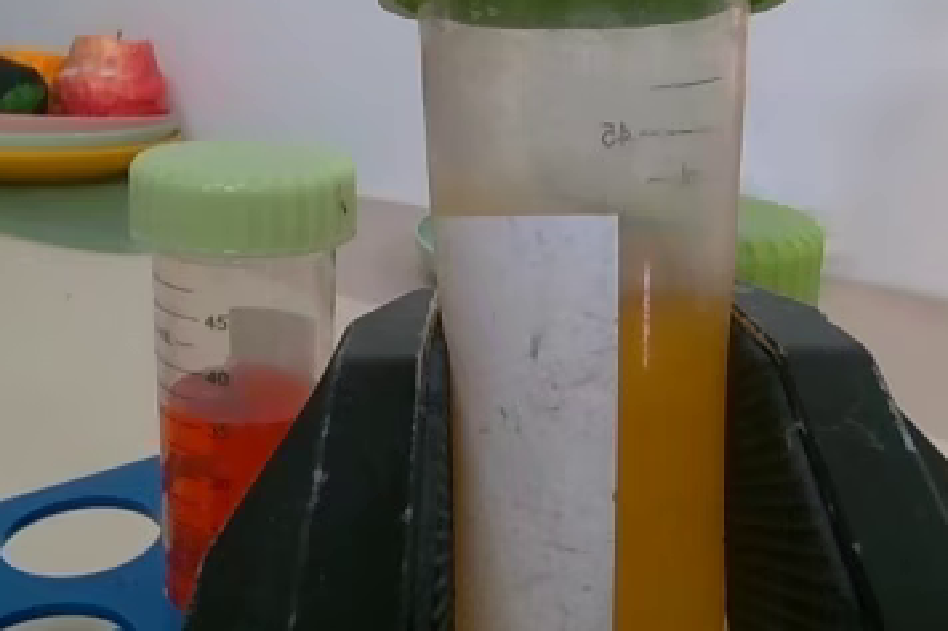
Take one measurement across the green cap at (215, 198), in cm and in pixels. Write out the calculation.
Actual size ~ 3.3 cm
Edge pixels: (131, 198), (355, 198)
Apparent size = 355 - 131 = 224 px
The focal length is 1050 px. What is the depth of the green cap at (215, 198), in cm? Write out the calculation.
Distance = focal length * actual size / apparent size = 1050 * 3.3 / 224 = 15.5 cm
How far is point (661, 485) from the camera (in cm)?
8.1
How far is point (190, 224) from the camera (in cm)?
15.1
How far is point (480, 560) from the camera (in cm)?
8.1
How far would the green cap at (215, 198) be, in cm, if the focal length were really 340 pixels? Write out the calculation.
Distance = focal length * actual size / apparent size = 340 * 3.3 / 224 = 5.0 cm
